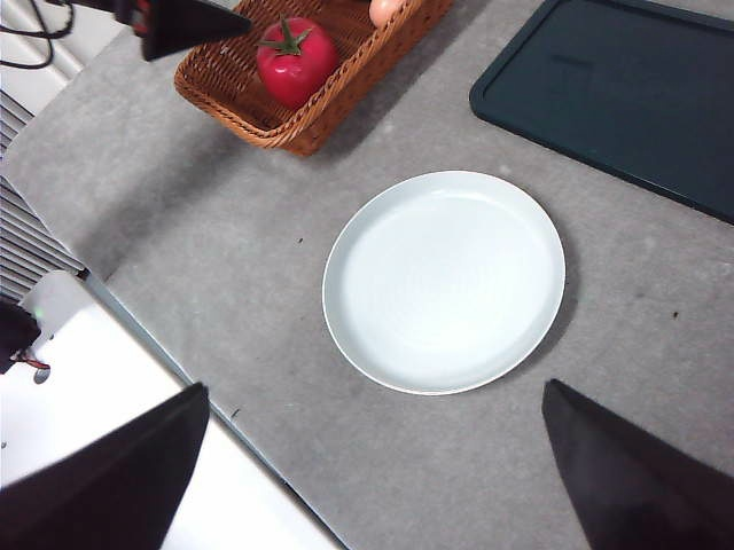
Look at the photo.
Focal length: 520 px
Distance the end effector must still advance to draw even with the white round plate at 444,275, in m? 0.272 meters
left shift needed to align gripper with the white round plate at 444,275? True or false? false
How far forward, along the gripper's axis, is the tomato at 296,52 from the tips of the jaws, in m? 0.401 meters
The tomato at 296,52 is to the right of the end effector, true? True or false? false
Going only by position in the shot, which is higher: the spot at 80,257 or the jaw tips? the spot at 80,257
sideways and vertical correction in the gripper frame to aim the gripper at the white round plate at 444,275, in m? 0.053 meters right, then 0.076 meters down
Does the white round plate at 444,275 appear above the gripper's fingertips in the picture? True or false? true
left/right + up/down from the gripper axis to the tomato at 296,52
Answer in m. 0.071 meters left, then 0.089 meters up
